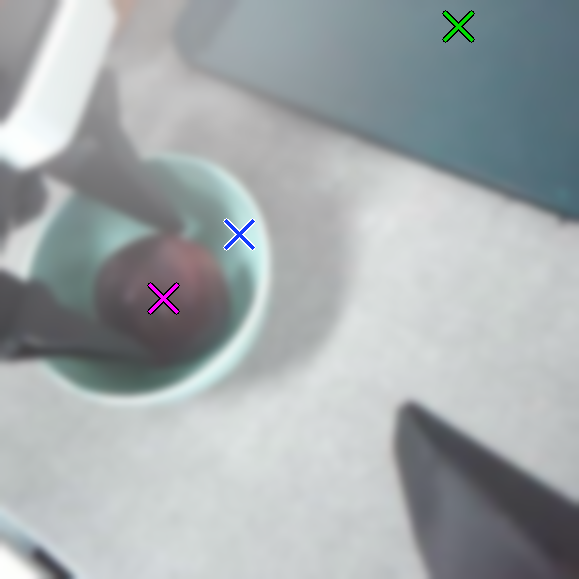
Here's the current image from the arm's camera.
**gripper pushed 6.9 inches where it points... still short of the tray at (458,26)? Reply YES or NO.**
YES

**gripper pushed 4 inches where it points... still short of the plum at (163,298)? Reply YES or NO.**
YES

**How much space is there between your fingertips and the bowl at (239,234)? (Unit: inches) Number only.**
9.9

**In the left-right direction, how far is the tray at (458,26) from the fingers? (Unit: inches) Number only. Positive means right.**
+5.6

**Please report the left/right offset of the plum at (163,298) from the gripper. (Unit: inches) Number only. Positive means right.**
-0.3

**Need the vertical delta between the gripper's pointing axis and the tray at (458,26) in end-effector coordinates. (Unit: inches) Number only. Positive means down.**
-1.3

